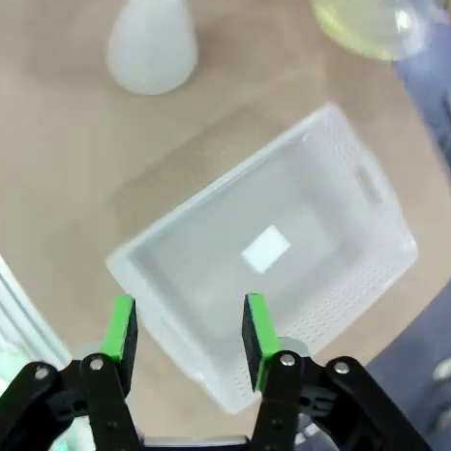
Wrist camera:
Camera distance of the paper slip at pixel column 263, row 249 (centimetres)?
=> 40.9cm
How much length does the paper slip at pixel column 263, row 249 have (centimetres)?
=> 5.3cm
